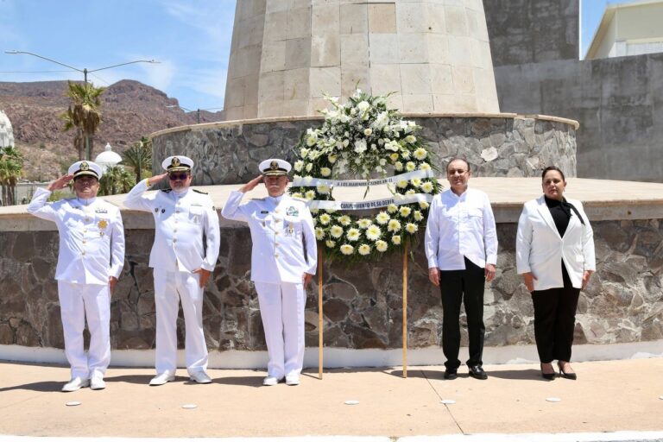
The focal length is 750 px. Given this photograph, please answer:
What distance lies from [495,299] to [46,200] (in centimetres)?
463

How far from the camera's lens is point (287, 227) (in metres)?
7.13

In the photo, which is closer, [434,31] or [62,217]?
[62,217]

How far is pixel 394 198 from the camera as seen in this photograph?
7.70m

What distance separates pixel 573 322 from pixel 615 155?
1493 centimetres

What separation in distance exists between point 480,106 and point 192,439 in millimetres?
9094

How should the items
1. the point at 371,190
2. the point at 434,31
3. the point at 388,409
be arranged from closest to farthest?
the point at 388,409 → the point at 371,190 → the point at 434,31

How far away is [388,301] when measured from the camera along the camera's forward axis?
26.0ft

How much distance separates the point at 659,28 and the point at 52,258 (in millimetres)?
35909

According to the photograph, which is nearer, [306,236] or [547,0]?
[306,236]

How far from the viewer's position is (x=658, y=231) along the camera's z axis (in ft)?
26.5

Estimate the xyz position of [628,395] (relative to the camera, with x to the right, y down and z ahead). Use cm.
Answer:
(252, 148, 636)

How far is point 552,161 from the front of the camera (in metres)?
12.6

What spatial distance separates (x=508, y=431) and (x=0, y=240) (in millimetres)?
6277

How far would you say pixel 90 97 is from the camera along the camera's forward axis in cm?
4547

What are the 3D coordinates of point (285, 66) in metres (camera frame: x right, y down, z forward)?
(-0.78, -2.62, 12.67)

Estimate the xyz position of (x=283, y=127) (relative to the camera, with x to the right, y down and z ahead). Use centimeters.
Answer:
(-73, -143, 1146)

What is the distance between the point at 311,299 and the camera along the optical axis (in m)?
7.95

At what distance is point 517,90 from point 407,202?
50.3 feet

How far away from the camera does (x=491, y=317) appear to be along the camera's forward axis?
792cm

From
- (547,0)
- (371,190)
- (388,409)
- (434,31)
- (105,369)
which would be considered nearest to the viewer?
(388,409)

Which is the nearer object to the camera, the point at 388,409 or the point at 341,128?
the point at 388,409

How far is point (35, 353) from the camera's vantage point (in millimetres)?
8430
